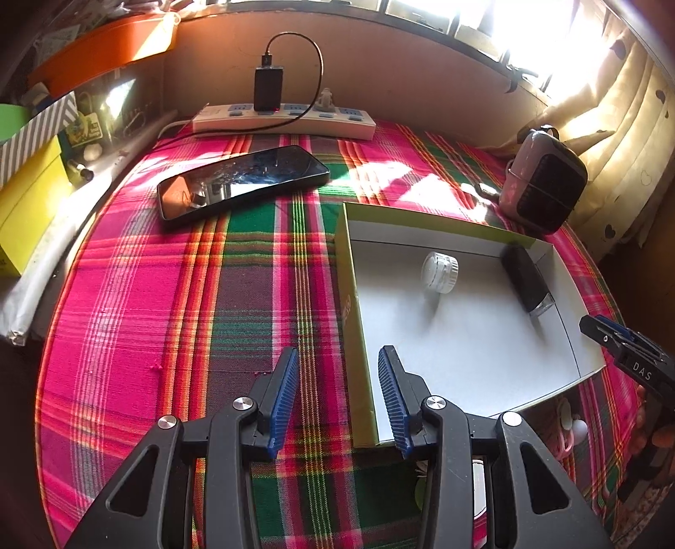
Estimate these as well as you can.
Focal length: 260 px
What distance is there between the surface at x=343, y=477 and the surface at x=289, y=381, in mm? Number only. 64
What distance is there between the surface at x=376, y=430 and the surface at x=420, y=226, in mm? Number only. 151
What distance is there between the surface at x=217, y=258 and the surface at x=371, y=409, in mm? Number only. 140
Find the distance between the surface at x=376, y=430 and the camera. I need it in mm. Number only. 100
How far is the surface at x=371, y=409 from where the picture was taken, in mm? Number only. 105
